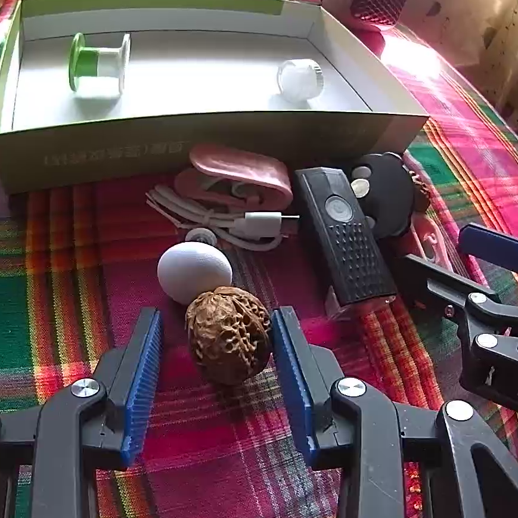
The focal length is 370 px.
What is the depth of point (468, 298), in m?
0.114
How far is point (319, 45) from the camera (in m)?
0.282
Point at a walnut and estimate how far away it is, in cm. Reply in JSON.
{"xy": [227, 323], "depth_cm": 10.5}
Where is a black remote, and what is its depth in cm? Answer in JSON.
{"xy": [343, 236], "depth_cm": 14.1}
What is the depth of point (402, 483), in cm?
4.7
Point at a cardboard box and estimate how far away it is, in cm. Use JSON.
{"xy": [207, 53], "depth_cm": 24.0}
